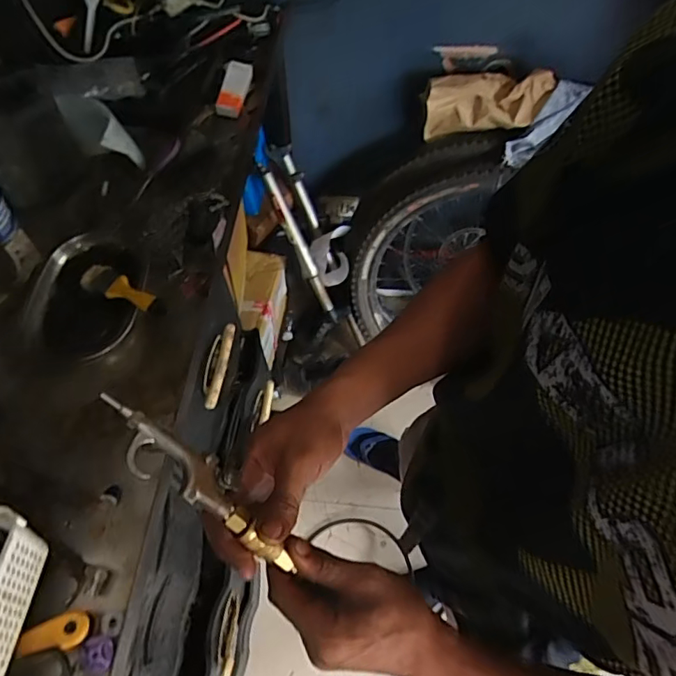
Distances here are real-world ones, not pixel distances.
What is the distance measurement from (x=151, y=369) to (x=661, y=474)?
564mm

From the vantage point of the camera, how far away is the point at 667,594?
0.800ft

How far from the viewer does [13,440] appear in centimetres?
63.9

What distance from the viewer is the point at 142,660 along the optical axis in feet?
1.983

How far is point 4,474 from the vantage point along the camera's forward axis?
61.1 centimetres

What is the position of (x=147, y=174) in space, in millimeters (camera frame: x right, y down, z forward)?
(-316, -271, 861)

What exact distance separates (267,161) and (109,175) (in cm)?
52.7

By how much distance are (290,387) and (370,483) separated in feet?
1.175

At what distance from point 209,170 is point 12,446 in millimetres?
496

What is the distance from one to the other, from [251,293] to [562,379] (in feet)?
3.547

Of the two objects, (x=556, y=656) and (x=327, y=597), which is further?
(x=556, y=656)

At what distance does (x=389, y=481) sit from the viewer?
142.1 centimetres

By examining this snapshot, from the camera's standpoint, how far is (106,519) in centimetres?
58.5

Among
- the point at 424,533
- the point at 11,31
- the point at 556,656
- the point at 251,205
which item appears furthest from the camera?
the point at 251,205

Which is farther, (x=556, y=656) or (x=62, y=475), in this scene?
(x=62, y=475)

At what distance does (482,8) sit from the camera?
43.88 inches

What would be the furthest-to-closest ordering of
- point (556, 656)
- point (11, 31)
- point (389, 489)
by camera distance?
point (389, 489)
point (11, 31)
point (556, 656)

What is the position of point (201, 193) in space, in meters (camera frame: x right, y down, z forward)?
(-0.215, -0.227, 0.817)

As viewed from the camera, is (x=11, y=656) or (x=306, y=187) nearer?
(x=11, y=656)

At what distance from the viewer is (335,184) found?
4.682 ft

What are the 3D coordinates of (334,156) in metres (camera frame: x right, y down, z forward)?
(-0.008, -0.475, 1.359)

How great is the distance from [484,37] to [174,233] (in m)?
0.867

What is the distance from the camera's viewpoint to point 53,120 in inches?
30.61
